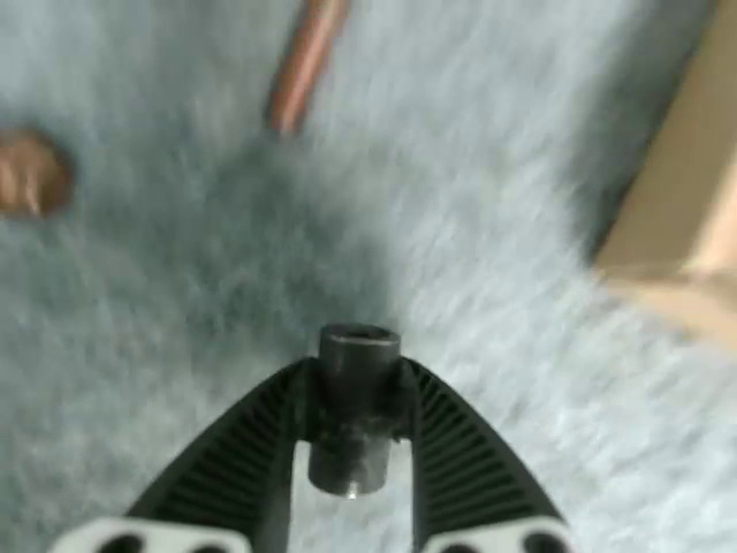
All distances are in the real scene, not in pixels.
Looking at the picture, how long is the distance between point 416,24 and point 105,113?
86 mm

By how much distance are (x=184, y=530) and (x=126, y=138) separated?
104 mm

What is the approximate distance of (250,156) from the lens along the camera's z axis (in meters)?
0.139

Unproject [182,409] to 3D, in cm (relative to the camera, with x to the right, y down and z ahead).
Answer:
(-5.2, 3.5, 13.6)

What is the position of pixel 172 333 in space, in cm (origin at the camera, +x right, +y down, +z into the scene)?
(-5.5, 1.5, 13.6)

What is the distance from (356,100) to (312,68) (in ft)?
0.049

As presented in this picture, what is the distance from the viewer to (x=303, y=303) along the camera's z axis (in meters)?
0.140

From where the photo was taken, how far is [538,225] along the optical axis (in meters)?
0.147

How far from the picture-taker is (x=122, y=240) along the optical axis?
0.135m

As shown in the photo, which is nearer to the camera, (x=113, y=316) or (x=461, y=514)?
(x=461, y=514)

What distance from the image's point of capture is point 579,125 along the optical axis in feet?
0.487

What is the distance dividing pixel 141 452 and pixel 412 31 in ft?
0.437

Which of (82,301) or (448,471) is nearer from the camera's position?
(448,471)

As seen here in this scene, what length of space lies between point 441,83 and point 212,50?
6.2cm

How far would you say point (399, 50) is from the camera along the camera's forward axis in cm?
14.3

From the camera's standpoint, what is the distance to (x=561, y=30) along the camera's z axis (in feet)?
0.485

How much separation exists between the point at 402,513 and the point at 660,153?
0.121 meters

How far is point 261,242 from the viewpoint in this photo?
139 millimetres

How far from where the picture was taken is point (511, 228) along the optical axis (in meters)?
0.146

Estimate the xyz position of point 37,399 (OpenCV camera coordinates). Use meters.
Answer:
(-0.088, 0.031, 0.132)
